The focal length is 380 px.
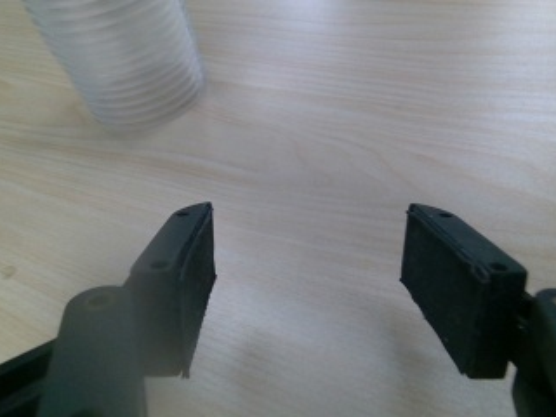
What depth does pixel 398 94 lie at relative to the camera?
19.0cm

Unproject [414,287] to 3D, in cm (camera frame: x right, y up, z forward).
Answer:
(3.4, -2.0, 9.5)

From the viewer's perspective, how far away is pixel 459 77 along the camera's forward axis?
0.631 ft

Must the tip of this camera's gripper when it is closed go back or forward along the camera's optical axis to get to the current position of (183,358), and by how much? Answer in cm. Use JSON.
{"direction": "back", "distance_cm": 3.9}

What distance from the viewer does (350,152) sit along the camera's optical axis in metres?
0.17

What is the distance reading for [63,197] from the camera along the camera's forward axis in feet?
0.57

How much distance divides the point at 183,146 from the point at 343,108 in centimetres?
8.2

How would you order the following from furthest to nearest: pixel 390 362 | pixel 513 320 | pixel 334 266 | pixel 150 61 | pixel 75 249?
pixel 150 61 → pixel 75 249 → pixel 334 266 → pixel 390 362 → pixel 513 320

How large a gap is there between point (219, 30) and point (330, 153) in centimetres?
14.7

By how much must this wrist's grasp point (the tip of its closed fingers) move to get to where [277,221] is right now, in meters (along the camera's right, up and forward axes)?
(-0.008, 0.001, 0.037)

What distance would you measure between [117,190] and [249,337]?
0.10 meters

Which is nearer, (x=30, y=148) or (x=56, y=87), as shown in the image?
(x=30, y=148)

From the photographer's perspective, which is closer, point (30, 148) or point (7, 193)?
point (7, 193)

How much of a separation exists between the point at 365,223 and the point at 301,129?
0.205 ft

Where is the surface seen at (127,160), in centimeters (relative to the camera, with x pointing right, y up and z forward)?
(-7.4, 2.4, 18.5)

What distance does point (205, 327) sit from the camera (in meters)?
0.13

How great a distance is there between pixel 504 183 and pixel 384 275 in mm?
64

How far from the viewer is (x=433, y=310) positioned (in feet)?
0.28

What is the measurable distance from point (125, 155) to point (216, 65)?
8.4 centimetres

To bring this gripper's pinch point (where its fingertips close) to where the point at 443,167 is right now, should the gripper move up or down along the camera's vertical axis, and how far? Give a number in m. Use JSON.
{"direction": "up", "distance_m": 0.023}

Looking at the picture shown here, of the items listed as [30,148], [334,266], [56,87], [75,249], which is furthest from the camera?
[56,87]

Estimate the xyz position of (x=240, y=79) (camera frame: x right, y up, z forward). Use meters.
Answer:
(-0.022, 0.075, 0.217)

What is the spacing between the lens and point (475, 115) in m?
0.17

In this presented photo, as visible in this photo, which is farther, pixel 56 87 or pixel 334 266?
pixel 56 87

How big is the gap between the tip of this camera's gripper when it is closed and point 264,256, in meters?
0.03

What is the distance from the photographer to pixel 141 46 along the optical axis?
0.553 ft

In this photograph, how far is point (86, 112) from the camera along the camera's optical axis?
217mm
